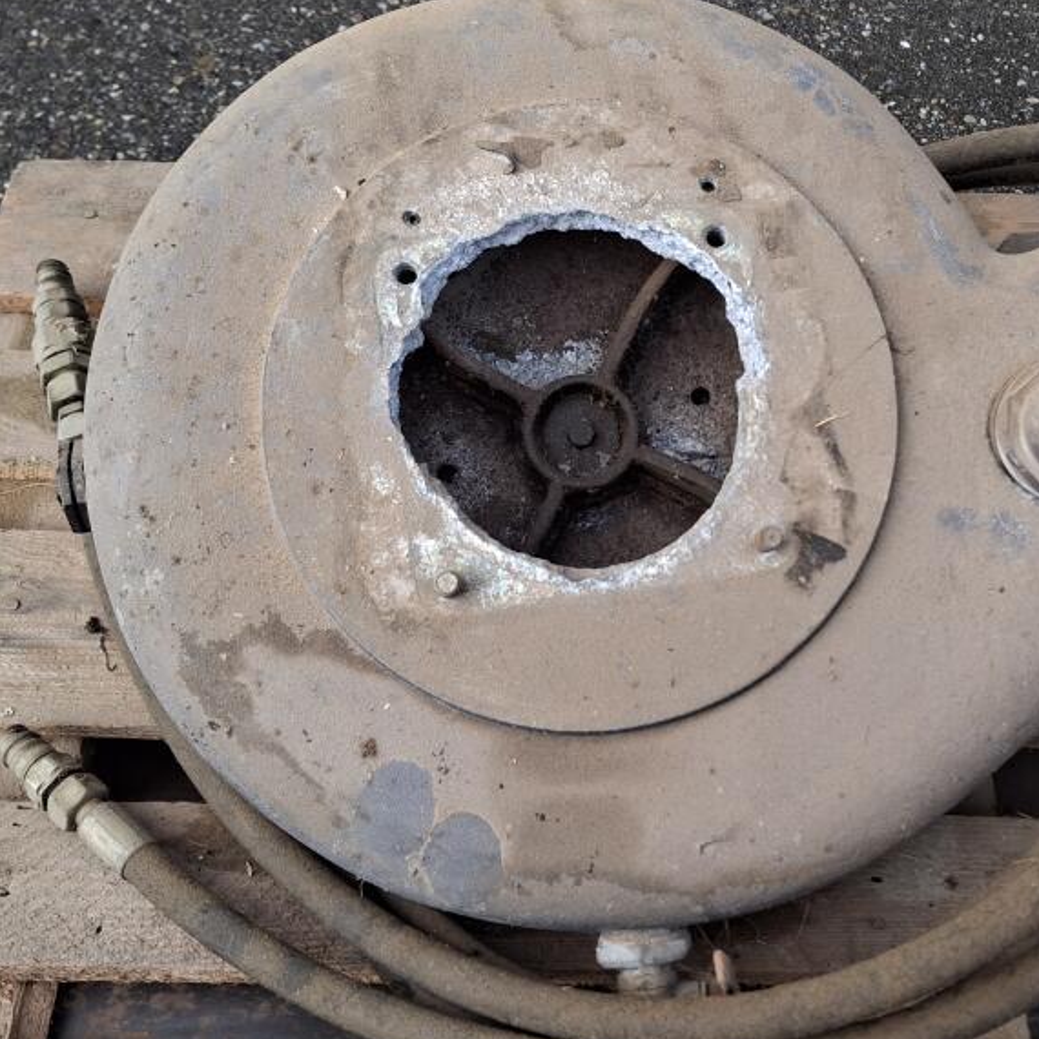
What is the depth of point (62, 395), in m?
0.988
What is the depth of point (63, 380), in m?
0.988
